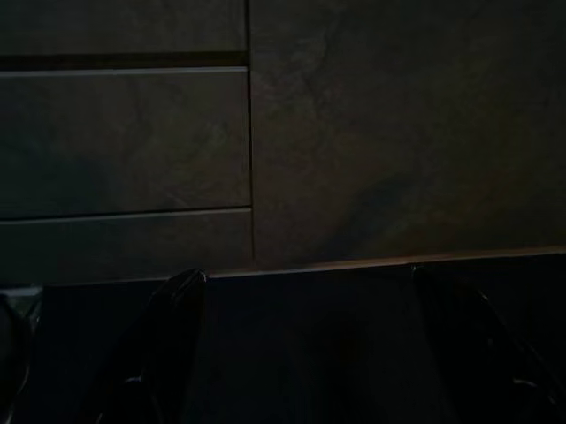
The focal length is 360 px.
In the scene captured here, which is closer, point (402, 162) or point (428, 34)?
point (428, 34)

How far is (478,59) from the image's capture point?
0.35m

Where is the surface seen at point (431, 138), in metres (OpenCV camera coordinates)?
(0.166, -0.086, 0.411)

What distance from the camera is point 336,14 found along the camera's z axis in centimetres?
29.9

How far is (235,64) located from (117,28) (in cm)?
10.1

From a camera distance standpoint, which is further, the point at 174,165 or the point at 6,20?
the point at 174,165

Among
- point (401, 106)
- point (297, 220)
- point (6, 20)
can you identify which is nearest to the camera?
point (6, 20)

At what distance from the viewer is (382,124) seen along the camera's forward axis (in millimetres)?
393

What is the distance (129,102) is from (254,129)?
0.414ft

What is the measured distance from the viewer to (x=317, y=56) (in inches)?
13.04

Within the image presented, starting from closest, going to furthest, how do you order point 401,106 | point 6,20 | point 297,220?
point 6,20, point 401,106, point 297,220

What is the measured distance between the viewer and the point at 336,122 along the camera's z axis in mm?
387

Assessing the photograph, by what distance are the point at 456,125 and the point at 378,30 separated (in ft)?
0.51

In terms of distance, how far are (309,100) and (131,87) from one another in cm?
17.4

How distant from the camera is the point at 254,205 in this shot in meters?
0.47

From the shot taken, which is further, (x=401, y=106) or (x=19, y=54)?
(x=401, y=106)

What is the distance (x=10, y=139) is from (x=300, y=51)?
310mm

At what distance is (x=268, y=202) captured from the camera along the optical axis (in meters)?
0.47

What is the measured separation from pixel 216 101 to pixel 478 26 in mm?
252

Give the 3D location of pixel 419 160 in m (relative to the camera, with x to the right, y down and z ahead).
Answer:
(0.161, -0.063, 0.434)

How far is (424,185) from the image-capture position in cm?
46.8

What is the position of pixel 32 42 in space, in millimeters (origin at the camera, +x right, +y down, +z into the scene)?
(-210, -141, 295)

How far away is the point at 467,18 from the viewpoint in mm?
312
